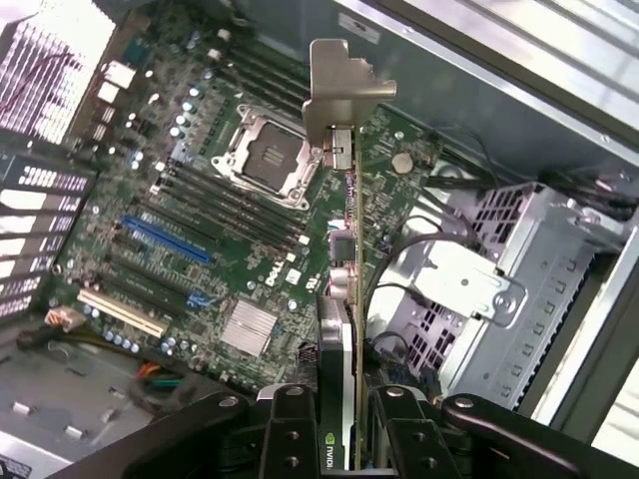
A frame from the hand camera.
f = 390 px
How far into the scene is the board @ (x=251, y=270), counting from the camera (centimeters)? 38.3 centimeters
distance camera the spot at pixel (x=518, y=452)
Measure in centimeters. 8.5 centimeters
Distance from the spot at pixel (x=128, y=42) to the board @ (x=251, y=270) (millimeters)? 237 millimeters
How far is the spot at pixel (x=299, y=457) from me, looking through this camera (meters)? 0.074 meters
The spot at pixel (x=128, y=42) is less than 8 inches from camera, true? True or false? false
